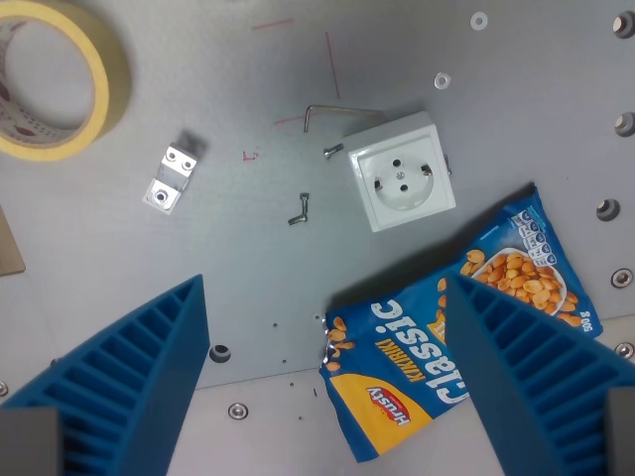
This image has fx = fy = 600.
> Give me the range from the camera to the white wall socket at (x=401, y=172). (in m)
The depth is 0.523 m.
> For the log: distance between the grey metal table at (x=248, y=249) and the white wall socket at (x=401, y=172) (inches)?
I'd say 7.3 in.
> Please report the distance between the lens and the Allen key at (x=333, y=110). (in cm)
Approximately 55.2 cm.
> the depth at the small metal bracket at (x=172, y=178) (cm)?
Looks like 55.0 cm.
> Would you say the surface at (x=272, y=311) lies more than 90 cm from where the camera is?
No
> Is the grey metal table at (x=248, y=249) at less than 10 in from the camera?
No
